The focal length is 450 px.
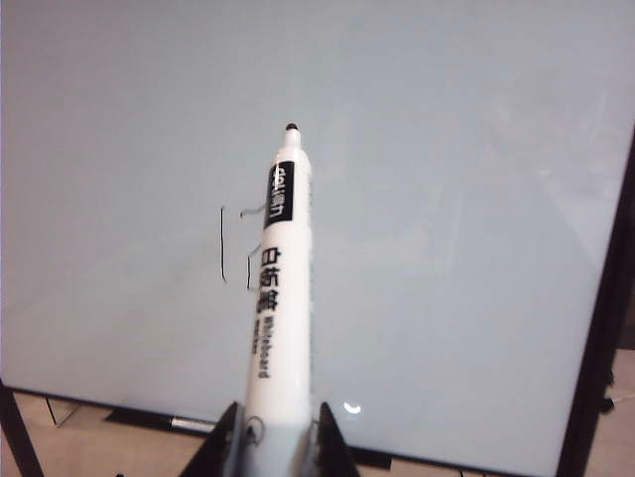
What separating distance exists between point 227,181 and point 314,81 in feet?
0.675

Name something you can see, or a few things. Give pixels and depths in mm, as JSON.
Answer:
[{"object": "whiteboard", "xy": [446, 199], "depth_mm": 629}, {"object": "marker pen", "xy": [280, 297], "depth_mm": 120}]

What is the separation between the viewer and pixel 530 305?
0.657 metres

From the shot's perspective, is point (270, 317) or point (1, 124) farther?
point (1, 124)

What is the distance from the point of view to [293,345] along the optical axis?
4.35 inches

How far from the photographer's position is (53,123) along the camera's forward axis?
0.747m

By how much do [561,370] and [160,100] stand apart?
28.68 inches

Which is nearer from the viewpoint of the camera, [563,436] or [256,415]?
[256,415]

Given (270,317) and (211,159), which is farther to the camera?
(211,159)

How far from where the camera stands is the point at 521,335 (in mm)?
679

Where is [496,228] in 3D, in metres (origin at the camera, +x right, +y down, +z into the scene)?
(0.240, -0.012, 0.627)

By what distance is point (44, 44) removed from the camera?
0.697 m

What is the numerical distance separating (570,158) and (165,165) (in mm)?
584

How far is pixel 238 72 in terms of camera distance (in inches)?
25.06

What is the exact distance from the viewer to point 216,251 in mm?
760

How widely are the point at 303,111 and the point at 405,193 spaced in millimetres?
184

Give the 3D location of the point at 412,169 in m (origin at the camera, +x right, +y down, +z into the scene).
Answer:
(0.123, -0.094, 0.625)

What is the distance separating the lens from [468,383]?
28.83 inches
